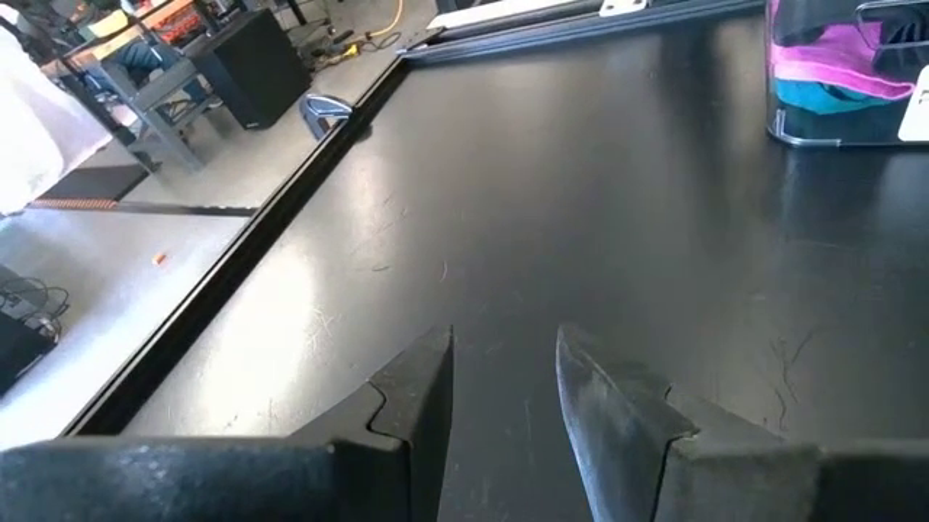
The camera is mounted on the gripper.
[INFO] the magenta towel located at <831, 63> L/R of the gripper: right
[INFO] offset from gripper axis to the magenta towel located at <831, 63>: right 20.8 cm, then up 7.5 cm
